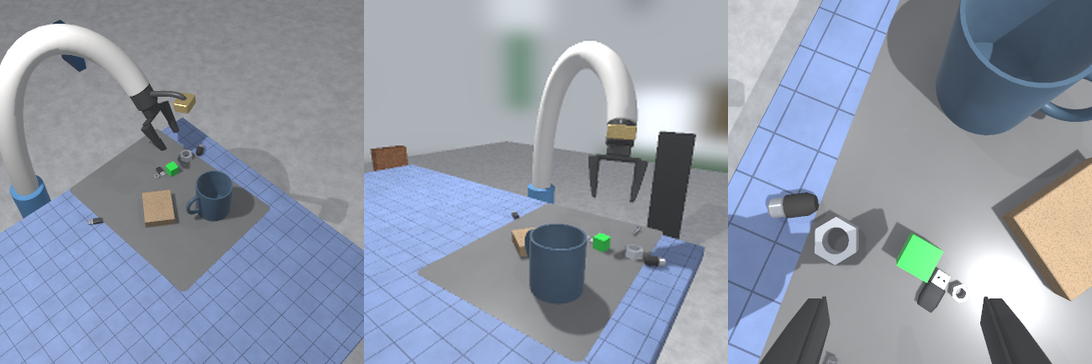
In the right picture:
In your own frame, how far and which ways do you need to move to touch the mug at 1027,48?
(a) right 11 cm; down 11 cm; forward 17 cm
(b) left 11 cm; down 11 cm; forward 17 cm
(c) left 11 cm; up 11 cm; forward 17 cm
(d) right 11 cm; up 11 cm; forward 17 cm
d
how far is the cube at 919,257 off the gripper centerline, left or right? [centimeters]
Right 1 cm
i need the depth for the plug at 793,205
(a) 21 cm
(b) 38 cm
a
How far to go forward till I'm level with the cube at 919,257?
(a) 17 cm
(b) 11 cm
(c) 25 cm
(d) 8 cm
d
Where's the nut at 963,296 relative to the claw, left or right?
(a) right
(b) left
a
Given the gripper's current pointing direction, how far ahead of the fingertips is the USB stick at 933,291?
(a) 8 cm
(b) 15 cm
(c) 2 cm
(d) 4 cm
a
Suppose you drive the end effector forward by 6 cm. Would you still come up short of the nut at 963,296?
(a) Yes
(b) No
a
